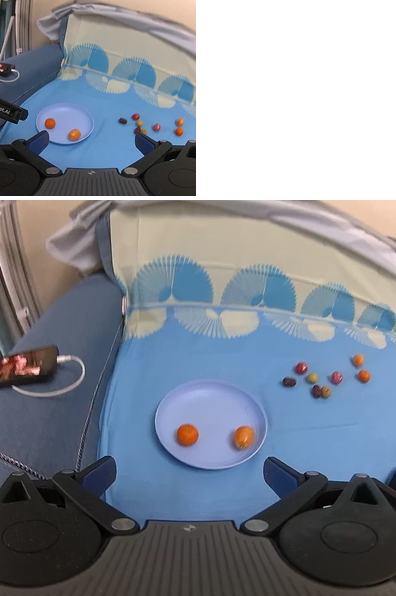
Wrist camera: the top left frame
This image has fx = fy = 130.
What distance is the spot at <29, 8> from the camera at?
=> The camera is 85.0 centimeters from the spot at <29, 8>.
Please tell me whether the spot at <171, 12> or the pale blue plate at <65, 110> is farther from the camera.
=> My answer is the spot at <171, 12>.
Check whether the spot at <41, 106> lies at a greater depth than the spot at <114, 147>. Answer yes or no.
=> yes
Is the spot at <63, 28> nearer to the camera than the spot at <62, 168>, or the other way round?
=> Looks like the spot at <62, 168>.
Is the spot at <32, 89> less than 30 centimeters out from the lens? Answer yes or no.
=> no
